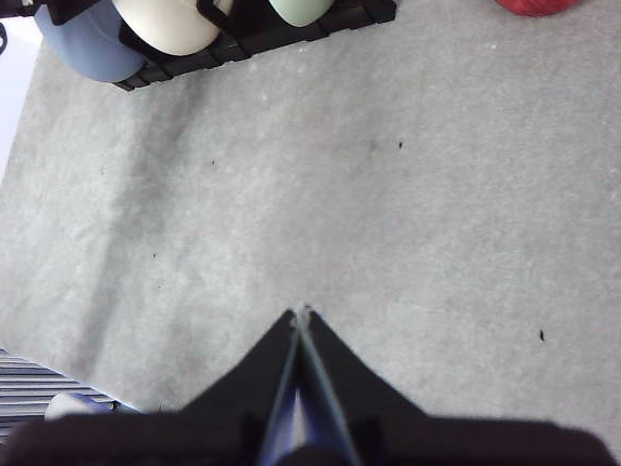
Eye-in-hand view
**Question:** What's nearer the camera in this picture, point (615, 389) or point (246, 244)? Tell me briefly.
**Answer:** Out of point (615, 389) and point (246, 244), closest to the camera is point (615, 389).

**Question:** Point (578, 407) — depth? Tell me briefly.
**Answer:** Point (578, 407) appears at a camera distance of 26.8 centimetres.

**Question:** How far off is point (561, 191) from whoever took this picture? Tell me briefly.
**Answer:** The camera sees point (561, 191) at a depth of 29.5 centimetres.

